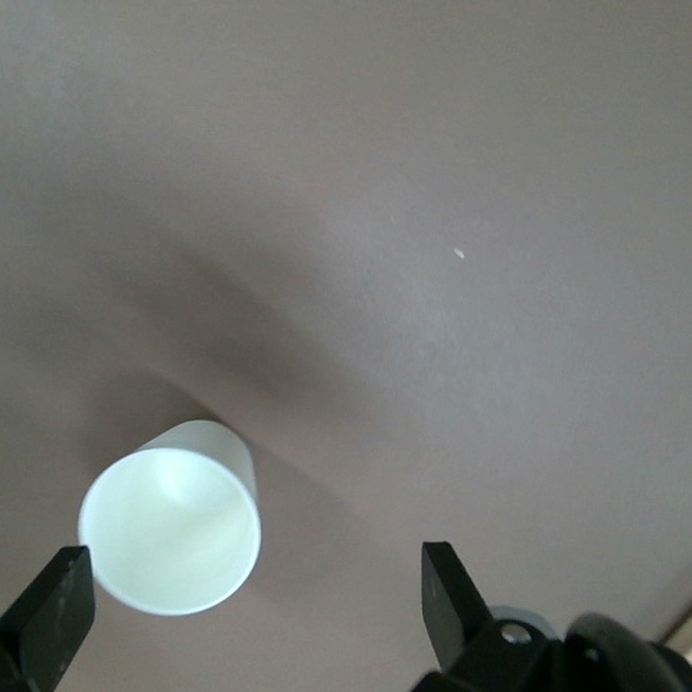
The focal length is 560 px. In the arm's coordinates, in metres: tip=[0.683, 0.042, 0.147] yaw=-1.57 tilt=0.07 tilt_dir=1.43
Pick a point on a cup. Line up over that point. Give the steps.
Cup: pixel (150, 565)
Spot straight below the gripper: (288, 429)
Error right in the image: about -0.058 m
Error up in the image: about -0.046 m
Image right, in the arm's axes = (cos(yaw), sin(yaw)) = (cos(-1.57), sin(-1.57)) = (0.001, -1.000)
Image up, in the arm's axes = (-sin(yaw), cos(yaw)) = (1.000, 0.001)
Move = error right * image right + error up * image up = -0.058 * (0.001, -1.000) + (-0.046) * (1.000, 0.001) = (-0.046, 0.058) m
New position = tip + move = (0.683, 0.042) + (-0.046, 0.058) = (0.637, 0.100) m
Distance to move = sqrt((-0.046)^2 + 0.058^2) = 0.074 m
Lined up before the move (within 0.02 m)? 0.074 >= 0.02, so no
